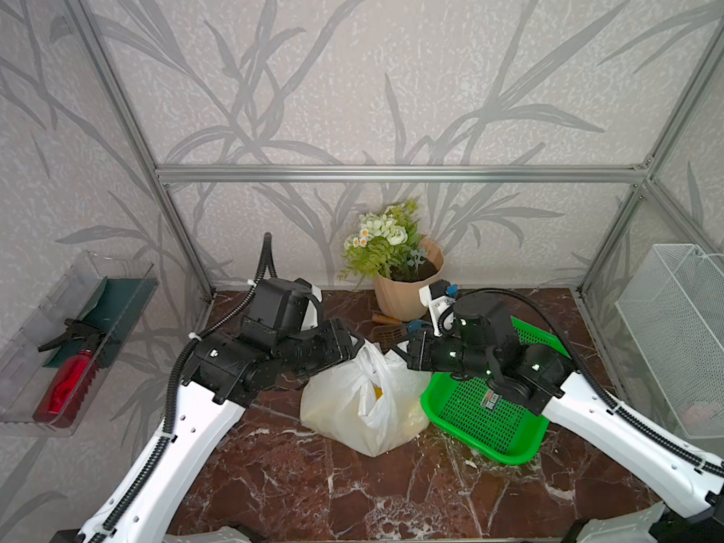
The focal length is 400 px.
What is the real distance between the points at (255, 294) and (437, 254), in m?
0.70
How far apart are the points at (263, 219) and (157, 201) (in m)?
0.26
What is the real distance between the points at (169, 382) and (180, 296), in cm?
78.3
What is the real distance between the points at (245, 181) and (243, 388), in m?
0.73
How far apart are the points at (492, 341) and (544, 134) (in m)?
0.66
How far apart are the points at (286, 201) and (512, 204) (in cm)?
60.2
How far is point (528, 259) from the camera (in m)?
1.20
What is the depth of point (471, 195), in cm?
103.6
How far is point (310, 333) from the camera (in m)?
0.58
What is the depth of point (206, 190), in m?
1.02
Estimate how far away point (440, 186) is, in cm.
101.4
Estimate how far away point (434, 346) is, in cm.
61.2
